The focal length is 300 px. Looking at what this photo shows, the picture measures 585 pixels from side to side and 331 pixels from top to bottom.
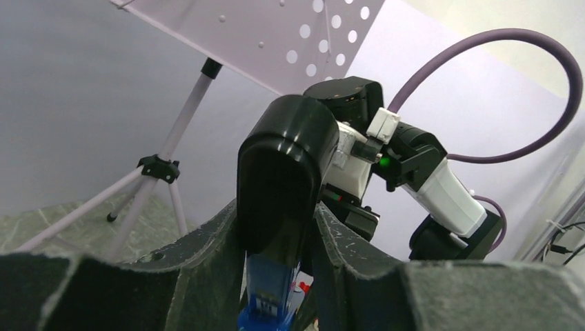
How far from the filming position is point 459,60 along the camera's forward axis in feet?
2.74

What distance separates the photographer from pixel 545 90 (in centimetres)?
82.6

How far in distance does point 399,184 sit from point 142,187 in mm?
387

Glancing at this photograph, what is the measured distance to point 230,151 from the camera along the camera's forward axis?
91.0cm

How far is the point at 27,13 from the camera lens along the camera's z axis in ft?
1.37

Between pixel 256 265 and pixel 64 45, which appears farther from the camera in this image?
pixel 64 45

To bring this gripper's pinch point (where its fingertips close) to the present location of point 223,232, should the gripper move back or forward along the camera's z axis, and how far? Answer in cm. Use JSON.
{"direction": "back", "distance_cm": 5.3}

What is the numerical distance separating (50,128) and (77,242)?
225 millimetres

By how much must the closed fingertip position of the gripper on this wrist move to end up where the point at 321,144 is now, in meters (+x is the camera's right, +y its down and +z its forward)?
(0.016, -0.025, -0.044)

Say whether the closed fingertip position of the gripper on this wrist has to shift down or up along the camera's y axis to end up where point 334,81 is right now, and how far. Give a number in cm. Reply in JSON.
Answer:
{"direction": "up", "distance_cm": 9.9}

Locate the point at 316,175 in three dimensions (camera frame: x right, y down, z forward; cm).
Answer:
(0.8, 0.3, 10.1)

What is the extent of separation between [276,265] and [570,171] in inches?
41.78

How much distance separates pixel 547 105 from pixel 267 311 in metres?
1.01

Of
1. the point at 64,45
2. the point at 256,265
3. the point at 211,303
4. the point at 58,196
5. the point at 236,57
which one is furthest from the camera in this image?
the point at 58,196

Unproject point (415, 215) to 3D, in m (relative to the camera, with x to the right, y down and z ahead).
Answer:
(0.345, 0.134, 0.826)

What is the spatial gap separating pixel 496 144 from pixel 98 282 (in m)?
1.01

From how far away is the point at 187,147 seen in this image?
93.2 cm

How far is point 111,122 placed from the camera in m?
0.66

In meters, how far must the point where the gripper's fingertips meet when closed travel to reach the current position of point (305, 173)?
0.06

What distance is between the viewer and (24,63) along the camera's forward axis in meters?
0.45

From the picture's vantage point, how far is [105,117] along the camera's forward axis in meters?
0.64

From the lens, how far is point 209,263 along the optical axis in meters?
0.08

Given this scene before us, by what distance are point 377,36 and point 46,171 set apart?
86.3 centimetres

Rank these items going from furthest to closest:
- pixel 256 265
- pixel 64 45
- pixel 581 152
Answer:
pixel 581 152 > pixel 64 45 > pixel 256 265

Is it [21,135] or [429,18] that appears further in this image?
[429,18]

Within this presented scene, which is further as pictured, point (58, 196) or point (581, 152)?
point (581, 152)

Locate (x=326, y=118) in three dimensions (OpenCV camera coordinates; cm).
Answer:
(1.3, -1.9, 11.3)
